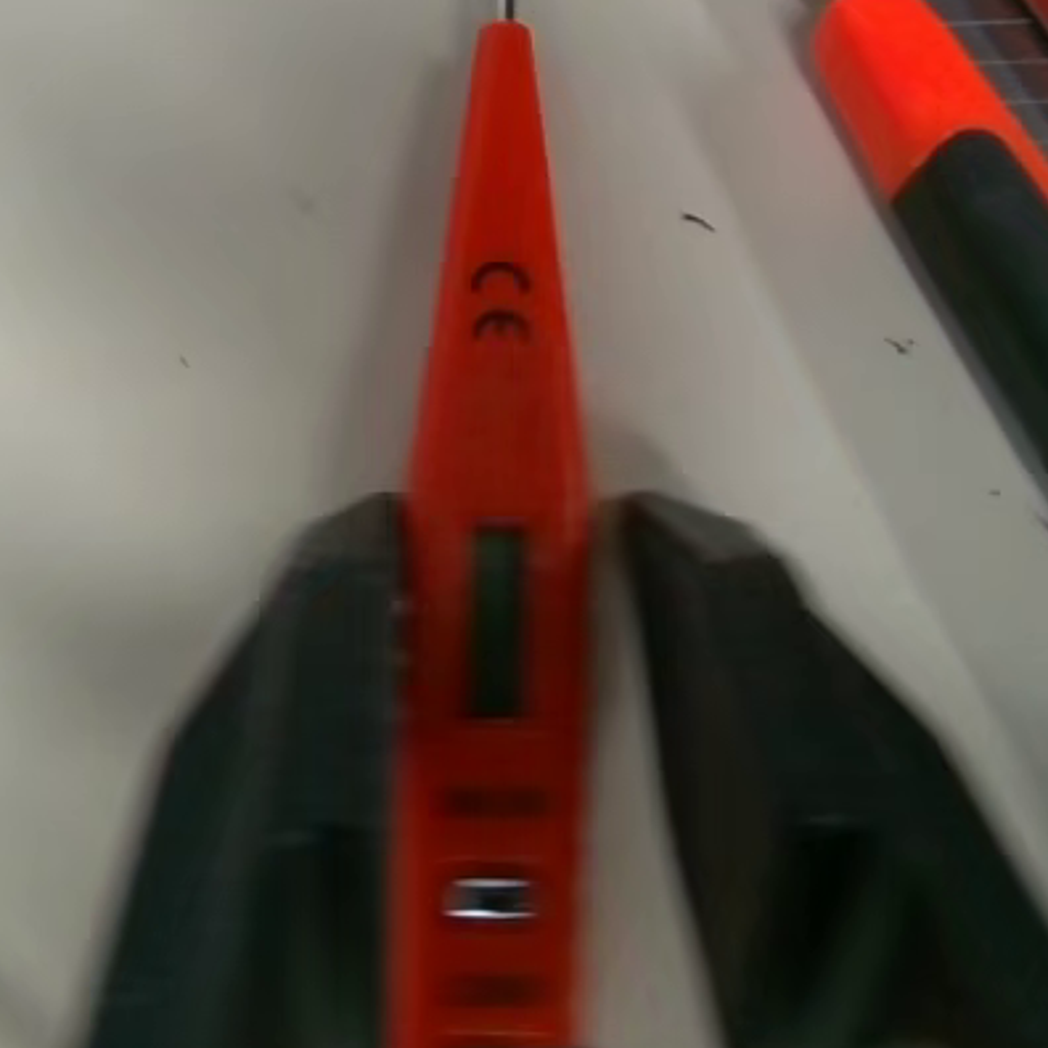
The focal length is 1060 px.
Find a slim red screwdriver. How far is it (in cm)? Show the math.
Pixel: (493, 475)
Endpoints: (411, 473), (588, 479)
Apparent size = √((588 - 411)² + (479 - 473)²) = 177 px
Actual size ≈ 1.6 cm
Distance from the camera = focal length · actual size / apparent size = 1060 · 1.6 / 177 = 9.6 cm
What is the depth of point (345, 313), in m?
0.106
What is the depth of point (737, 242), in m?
0.103
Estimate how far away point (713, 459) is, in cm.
10.1
